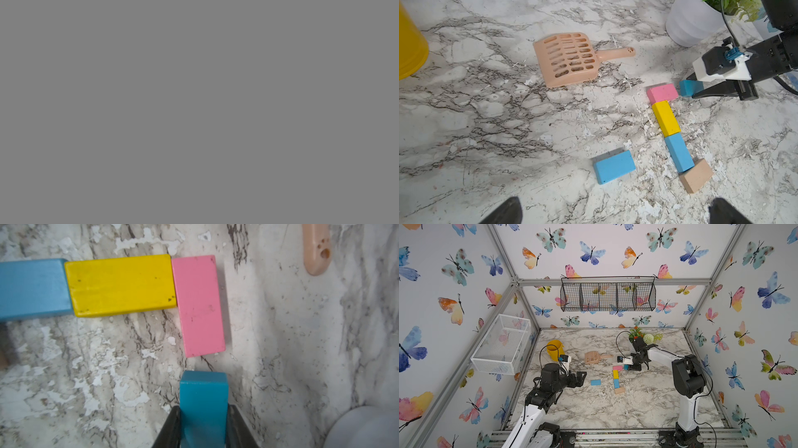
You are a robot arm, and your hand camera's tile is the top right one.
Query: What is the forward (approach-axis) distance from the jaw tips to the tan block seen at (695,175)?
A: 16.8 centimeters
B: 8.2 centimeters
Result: A
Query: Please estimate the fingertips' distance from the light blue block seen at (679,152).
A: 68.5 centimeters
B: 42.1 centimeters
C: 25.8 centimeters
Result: C
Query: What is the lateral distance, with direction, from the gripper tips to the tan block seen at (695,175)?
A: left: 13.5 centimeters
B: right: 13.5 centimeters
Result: B
